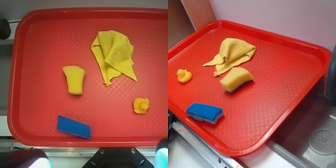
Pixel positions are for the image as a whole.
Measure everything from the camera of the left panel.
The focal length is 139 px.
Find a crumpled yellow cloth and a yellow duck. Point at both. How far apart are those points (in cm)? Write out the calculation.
Crumpled yellow cloth: pixel (114, 54), depth ≈ 26.9 cm
Yellow duck: pixel (140, 106), depth ≈ 26.6 cm
Difference across the image ≈ 11.3 cm
Depth difference = 26.9 − 26.6 = 0.3 cm
Distance = √(difference across the image² + depth difference²) = √(11.3² + 0.3²) = 11.3 cm
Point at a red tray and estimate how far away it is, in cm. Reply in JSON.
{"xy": [23, 75], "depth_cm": 29.3}
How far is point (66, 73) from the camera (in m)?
0.261
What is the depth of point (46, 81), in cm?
29.2
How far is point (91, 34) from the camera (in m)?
0.305
